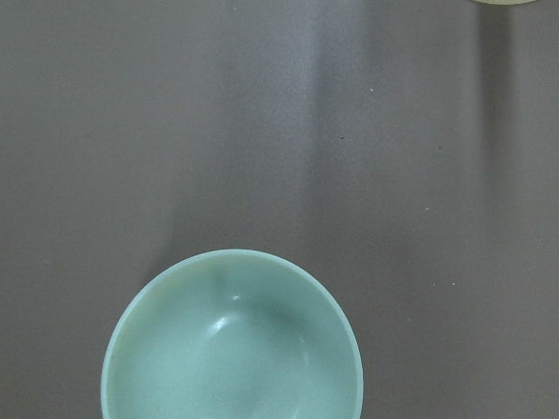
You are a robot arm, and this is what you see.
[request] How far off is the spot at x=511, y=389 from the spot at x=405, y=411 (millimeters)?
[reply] Best guess: 69 millimeters.
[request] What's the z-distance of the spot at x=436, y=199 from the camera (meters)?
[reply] Roughly 0.303 meters.
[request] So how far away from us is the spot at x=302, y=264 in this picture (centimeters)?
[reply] Estimated at 29.6 centimeters.
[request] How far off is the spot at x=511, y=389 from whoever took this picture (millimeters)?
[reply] The camera is 275 millimeters from the spot at x=511, y=389.
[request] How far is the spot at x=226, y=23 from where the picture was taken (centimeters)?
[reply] 33.7 centimeters from the camera.
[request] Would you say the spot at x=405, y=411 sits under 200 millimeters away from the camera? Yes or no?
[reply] no
